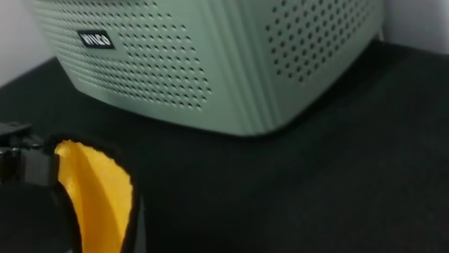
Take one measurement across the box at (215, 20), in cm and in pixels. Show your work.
Physical span ≈ 35.8 cm
Edge pixels: (49, 41), (383, 0)
Apparent span = √((383 - 49)² + (41 - 0)²) = 337 px
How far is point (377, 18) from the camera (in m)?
0.504
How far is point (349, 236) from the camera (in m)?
0.324
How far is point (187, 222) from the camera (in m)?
0.382
